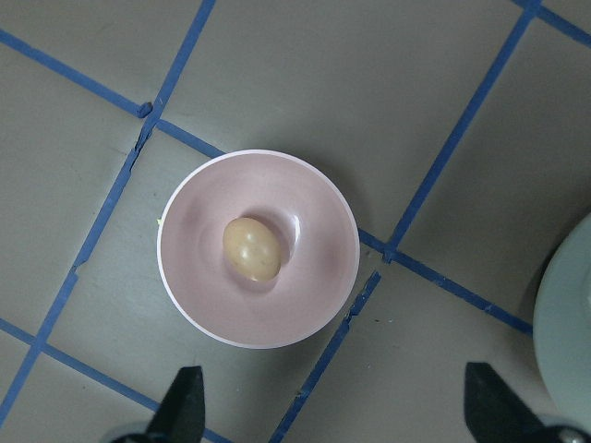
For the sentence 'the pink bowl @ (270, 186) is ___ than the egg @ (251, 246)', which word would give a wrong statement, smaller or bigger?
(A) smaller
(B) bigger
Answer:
A
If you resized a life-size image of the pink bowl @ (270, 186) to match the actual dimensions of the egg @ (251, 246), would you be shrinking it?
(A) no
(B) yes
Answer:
B
